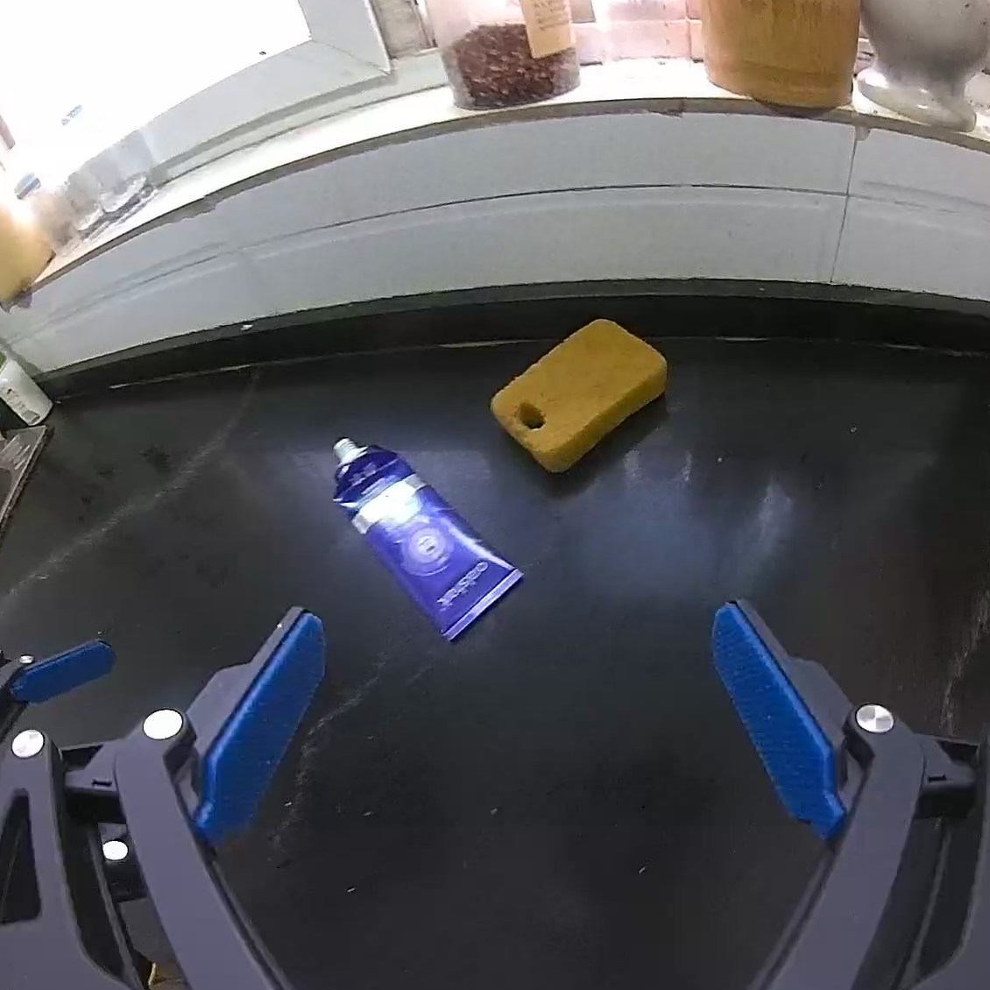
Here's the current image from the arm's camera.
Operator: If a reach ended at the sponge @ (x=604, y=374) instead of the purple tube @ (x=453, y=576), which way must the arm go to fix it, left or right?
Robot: left
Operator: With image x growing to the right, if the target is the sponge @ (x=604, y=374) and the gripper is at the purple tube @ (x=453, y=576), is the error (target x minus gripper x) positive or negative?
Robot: positive
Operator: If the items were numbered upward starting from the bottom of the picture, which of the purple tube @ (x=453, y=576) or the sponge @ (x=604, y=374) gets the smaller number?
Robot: the purple tube
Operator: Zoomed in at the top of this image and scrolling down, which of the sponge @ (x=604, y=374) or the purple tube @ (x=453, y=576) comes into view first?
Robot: the sponge
